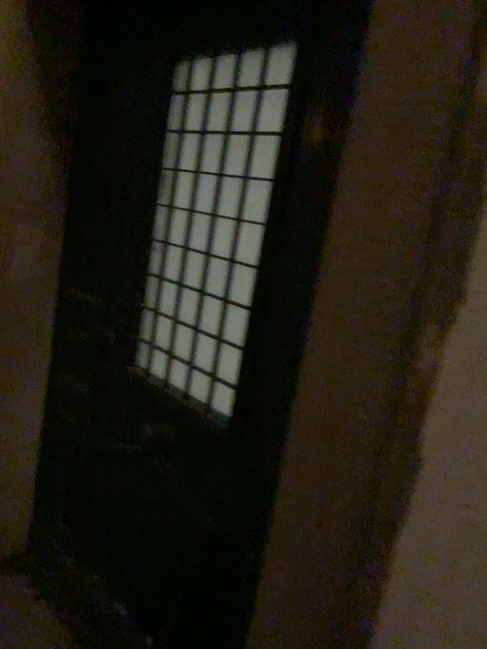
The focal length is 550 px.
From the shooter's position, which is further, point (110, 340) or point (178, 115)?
point (110, 340)

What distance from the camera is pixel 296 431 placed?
2.54 ft

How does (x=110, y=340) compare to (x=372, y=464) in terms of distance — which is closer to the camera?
(x=372, y=464)

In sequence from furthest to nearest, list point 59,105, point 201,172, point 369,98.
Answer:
point 59,105 → point 201,172 → point 369,98

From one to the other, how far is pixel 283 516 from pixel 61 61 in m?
1.50

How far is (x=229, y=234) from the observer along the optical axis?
138 cm

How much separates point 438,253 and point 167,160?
1.08 m

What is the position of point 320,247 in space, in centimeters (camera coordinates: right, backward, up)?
(15, -108, 15)

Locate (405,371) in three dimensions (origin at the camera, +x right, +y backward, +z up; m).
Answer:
(0.18, -0.61, -0.05)

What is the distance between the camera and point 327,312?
72cm

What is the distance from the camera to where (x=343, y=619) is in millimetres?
728

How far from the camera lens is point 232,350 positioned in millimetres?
1364

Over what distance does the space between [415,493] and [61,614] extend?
1.67 metres

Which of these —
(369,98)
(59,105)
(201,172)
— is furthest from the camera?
(59,105)

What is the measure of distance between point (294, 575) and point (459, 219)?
53cm

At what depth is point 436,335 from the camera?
0.60m

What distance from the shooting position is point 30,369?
6.09 ft

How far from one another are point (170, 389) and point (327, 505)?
819 mm

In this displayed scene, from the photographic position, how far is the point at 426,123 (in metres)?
0.62

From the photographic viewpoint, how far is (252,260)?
1275mm

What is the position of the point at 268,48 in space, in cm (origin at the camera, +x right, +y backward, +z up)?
(6, -122, 61)

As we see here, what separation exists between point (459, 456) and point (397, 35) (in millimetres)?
489

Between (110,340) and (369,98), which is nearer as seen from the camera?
(369,98)
